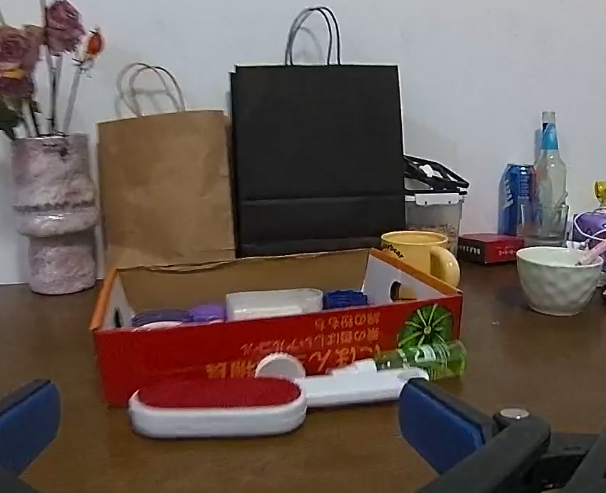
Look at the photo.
Operator: is point (548, 87) further away than 43 cm from cam
Return JSON.
Robot: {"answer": true}
Operator: As seen in the photo, which lies farther from the camera: point (523, 375) or point (123, 419)? Return JSON.
Robot: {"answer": "point (523, 375)"}
Operator: Quick one: depth of point (402, 205) (centimeters)? Return JSON.
Robot: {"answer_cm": 81.6}
Operator: how far is point (123, 419) from point (402, 205) in real life
(in centimeters) Return JSON.
Robot: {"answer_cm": 55.3}
